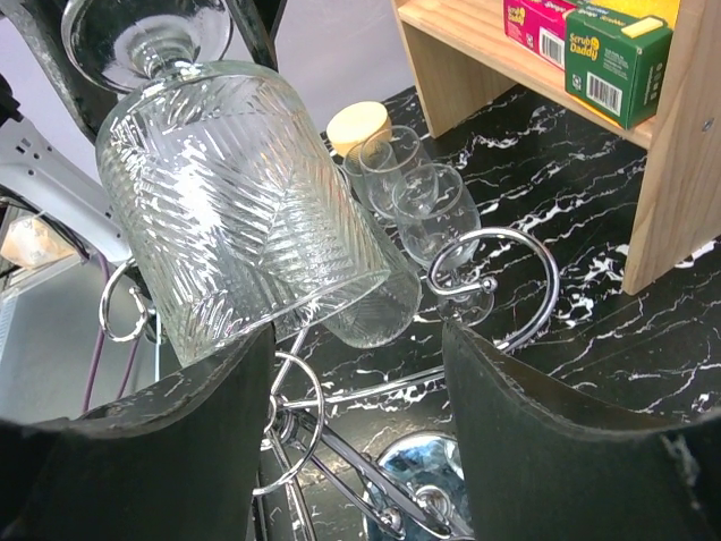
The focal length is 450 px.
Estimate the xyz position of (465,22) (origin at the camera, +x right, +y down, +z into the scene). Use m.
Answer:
(0.115, -0.272, 0.484)

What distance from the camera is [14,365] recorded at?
78.0 cm

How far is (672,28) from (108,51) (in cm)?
31.5

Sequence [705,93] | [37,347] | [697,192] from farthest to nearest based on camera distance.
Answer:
[37,347]
[697,192]
[705,93]

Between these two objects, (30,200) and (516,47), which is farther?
(30,200)

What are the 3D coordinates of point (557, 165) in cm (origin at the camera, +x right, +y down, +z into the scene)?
(26.9, -14.4, 60.4)

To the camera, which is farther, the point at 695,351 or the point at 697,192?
the point at 695,351

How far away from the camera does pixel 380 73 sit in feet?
2.72

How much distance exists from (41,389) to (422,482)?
25.64 inches

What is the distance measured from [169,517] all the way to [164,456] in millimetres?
12

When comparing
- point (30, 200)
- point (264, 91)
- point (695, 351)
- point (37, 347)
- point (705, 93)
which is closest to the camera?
point (264, 91)

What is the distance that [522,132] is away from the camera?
65.9 centimetres

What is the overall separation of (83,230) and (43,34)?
0.44m

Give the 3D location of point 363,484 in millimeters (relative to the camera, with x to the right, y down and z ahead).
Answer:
(3, 224, 460)

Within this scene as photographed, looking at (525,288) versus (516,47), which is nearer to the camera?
(516,47)

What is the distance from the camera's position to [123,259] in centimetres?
54.9

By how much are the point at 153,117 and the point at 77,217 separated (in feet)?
1.51

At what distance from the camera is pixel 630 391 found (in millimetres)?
421

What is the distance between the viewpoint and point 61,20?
5.63 inches

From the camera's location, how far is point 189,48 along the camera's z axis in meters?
0.14

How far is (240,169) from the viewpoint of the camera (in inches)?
4.98

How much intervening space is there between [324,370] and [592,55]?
424mm

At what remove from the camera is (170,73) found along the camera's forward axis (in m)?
0.14
